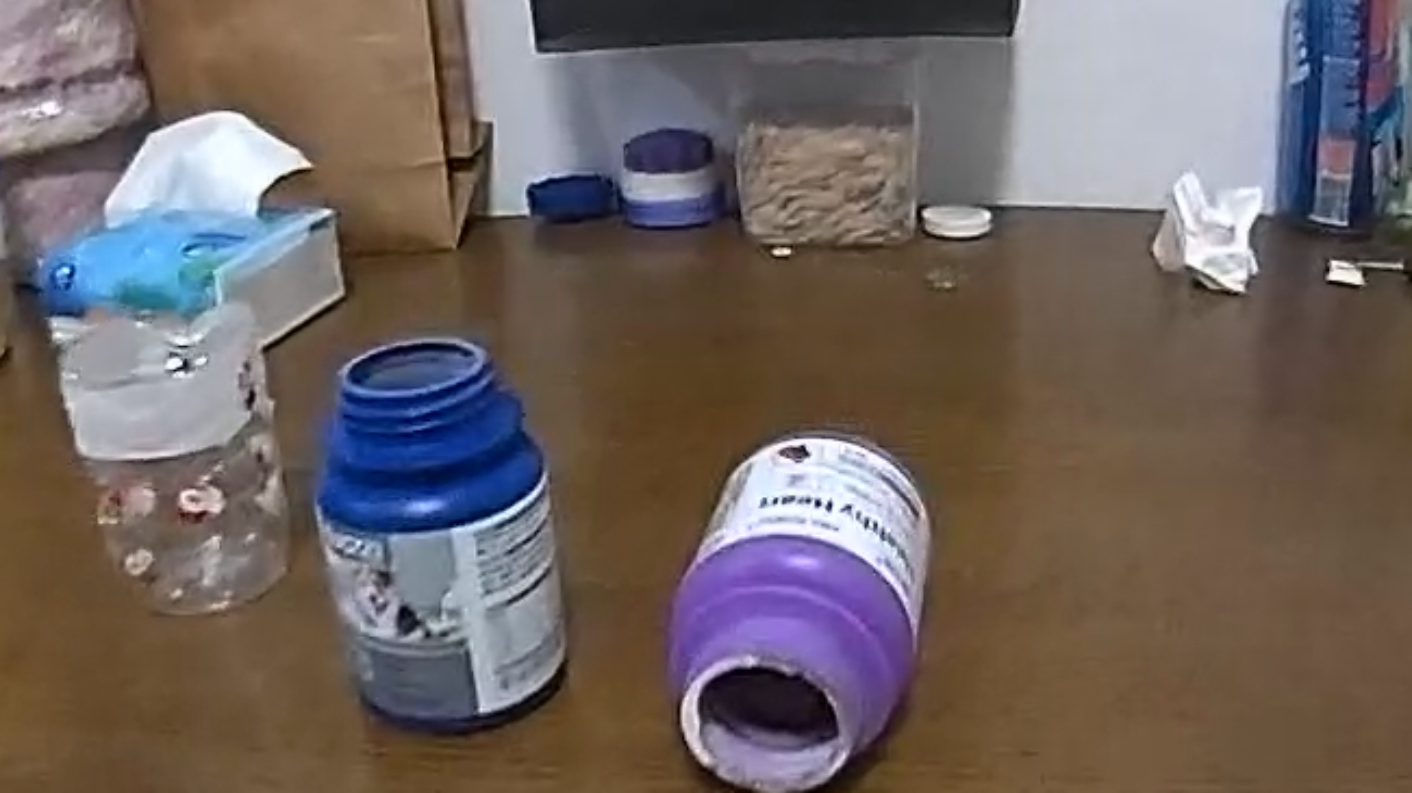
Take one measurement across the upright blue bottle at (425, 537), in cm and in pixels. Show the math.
Actual size: about 6.2 cm
Edge pixels: (324, 551), (552, 520)
Size in pixels = sqrt((552 - 324)^2 + (551 - 520)^2) = 230 px
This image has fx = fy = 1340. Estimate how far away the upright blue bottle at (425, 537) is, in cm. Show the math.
Depth = focal length * actual size / size in pixels = 1340 * 6.2 / 230 = 36.1 cm
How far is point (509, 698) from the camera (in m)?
0.371
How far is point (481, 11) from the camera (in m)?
0.793
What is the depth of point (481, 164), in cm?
82.6
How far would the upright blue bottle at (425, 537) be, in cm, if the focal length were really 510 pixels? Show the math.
Depth = focal length * actual size / size in pixels = 510 * 6.2 / 230 = 13.7 cm
